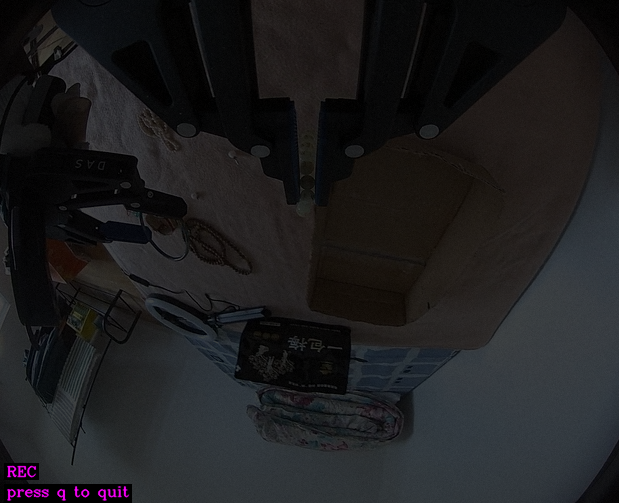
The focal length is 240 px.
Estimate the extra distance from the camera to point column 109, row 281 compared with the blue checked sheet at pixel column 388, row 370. 73.9 cm
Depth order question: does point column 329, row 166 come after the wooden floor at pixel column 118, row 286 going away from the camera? No
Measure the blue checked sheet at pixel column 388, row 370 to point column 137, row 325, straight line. 229.8 cm
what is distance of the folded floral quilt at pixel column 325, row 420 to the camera 90.0 cm
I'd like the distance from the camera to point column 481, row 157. 19.8 cm
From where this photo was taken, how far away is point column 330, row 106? 6.3 cm
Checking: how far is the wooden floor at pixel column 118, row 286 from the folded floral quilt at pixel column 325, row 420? 176.5 cm
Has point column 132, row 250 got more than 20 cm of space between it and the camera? Yes
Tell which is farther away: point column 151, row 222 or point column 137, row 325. Point column 137, row 325
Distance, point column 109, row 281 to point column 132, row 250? 161.8 cm
